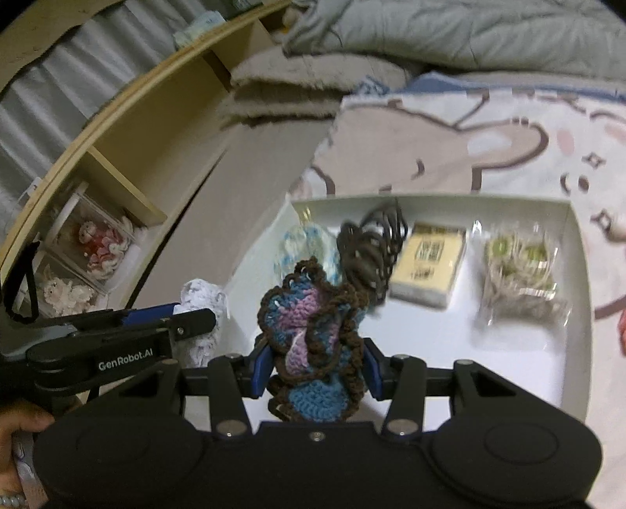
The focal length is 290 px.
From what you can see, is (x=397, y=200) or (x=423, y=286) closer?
(x=423, y=286)

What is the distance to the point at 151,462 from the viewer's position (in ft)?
0.130

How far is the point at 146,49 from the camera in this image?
0.659 metres

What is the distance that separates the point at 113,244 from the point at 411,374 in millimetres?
672

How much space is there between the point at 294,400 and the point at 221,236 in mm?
420

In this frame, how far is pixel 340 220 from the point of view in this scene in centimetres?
33.6

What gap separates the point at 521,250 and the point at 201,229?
1.699 feet

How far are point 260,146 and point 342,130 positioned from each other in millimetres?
258

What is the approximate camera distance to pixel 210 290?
0.755 ft

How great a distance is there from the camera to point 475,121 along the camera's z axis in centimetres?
34.3

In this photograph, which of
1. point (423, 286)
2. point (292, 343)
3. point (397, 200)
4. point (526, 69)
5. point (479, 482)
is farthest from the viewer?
point (526, 69)

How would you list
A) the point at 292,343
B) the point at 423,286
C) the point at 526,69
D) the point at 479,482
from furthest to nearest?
1. the point at 526,69
2. the point at 423,286
3. the point at 292,343
4. the point at 479,482

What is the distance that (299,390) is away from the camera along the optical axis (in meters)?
0.115

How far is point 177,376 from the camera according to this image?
7.7 cm

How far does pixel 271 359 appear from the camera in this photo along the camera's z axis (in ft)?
0.394

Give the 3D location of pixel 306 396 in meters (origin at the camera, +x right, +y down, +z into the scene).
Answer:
(-0.005, 0.051, 0.114)

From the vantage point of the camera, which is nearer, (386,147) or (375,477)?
(375,477)

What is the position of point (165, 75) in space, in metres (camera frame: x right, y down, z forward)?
(-0.361, -0.463, 0.499)

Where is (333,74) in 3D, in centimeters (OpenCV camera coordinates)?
(2.9, -41.1, 50.5)

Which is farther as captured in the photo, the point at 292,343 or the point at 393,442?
the point at 292,343

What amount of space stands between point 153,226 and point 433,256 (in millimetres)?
601

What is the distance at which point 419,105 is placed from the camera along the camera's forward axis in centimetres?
39.9

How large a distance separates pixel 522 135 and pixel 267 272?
0.380 metres
